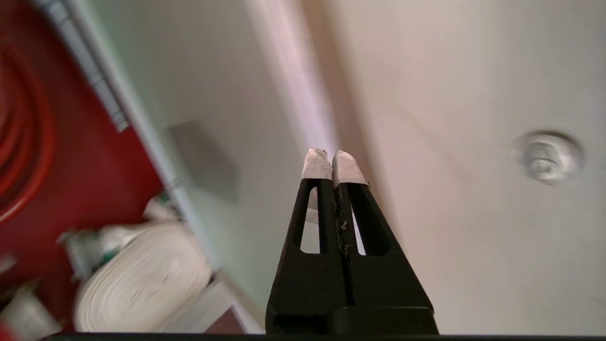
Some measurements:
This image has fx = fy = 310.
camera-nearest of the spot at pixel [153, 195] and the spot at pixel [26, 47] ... the spot at pixel [26, 47]
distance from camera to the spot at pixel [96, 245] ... 623 millimeters
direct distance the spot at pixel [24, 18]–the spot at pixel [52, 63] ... 81 millimeters
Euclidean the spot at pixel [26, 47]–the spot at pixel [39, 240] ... 375 millimeters
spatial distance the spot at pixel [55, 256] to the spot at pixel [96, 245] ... 103 millimeters
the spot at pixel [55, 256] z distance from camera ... 639 millimeters
